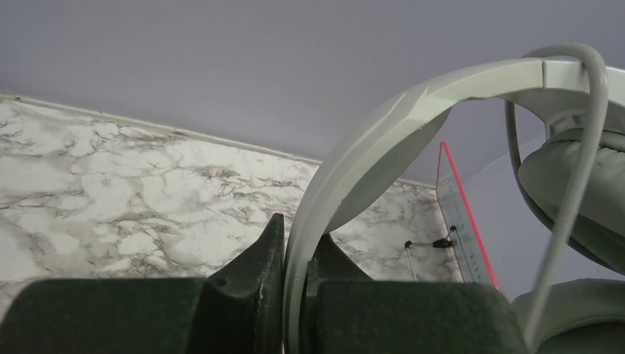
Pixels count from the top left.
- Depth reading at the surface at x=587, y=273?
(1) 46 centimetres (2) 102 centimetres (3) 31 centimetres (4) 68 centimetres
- (4)
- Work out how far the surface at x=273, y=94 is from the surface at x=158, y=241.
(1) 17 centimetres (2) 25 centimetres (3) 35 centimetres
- (3)
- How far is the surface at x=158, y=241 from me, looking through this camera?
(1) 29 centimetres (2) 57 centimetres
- (2)
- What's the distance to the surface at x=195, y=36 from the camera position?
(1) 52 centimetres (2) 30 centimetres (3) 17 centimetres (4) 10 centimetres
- (1)
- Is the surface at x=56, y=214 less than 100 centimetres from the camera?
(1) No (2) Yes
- (2)
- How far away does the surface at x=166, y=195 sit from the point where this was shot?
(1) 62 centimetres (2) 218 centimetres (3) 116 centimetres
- (1)
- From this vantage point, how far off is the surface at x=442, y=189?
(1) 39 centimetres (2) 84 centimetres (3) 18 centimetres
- (2)
